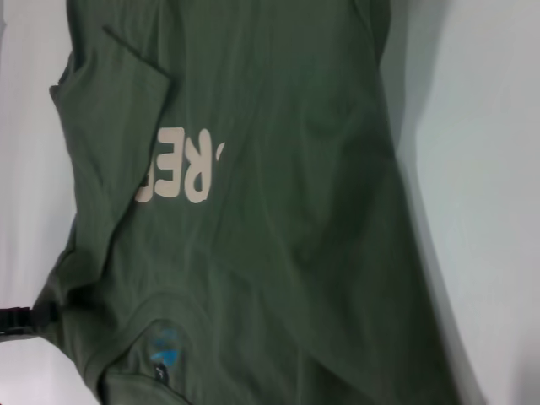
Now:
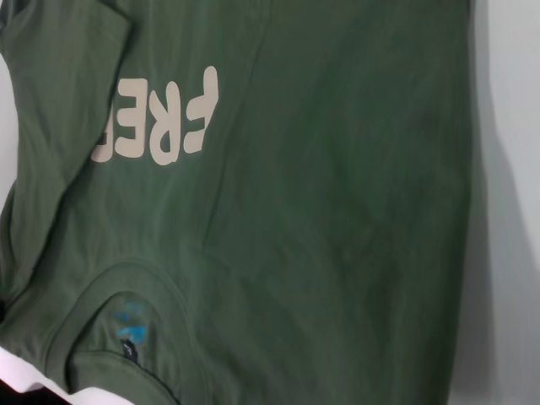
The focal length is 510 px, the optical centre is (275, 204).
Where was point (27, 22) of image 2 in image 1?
[80, 80]
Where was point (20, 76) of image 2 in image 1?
[73, 128]
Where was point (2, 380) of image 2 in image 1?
out of view
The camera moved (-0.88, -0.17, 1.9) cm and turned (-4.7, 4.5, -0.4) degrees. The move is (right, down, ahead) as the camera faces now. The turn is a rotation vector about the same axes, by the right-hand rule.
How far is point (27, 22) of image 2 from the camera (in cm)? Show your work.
In image 1: (80, 80)
Lens distortion: small
With the camera's turn undone = (80, 80) rotated by (4.7, -4.5, 0.4) degrees = (28, 28)
Shift in y = 28 − 22 = 6 px, too small to triangulate
Depth by eye ≈ 46.5 cm
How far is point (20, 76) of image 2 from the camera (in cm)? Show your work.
In image 1: (73, 128)
Lens distortion: small
With the camera's turn undone = (73, 128) rotated by (4.7, -4.5, 0.4) degrees = (22, 79)
Shift in y = 79 − 76 = 3 px, too small to triangulate
Depth by eye ≈ 47.3 cm
